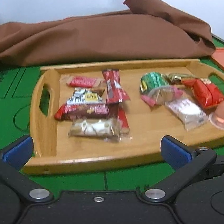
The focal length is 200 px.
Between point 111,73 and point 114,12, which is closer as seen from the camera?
point 111,73

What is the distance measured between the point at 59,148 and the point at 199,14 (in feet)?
3.519

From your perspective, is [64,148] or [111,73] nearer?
[64,148]

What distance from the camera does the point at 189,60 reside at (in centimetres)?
44.0

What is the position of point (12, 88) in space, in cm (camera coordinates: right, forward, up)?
(-20.5, 37.0, 4.5)

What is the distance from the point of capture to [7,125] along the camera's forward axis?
0.286m

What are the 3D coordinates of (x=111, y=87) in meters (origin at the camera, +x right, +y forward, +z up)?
(-0.001, 0.324, 0.040)

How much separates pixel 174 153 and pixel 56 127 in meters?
0.192

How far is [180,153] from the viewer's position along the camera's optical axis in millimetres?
111

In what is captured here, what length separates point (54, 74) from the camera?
373mm

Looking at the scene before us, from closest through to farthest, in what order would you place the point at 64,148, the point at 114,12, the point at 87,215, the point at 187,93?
the point at 87,215 → the point at 64,148 → the point at 187,93 → the point at 114,12

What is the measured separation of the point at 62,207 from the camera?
2.20 inches

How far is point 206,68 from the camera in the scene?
0.391 m

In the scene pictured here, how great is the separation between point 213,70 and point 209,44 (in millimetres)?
207

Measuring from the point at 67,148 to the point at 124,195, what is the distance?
190 millimetres

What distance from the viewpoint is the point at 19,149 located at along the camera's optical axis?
4.35 inches

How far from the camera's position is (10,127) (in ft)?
0.920
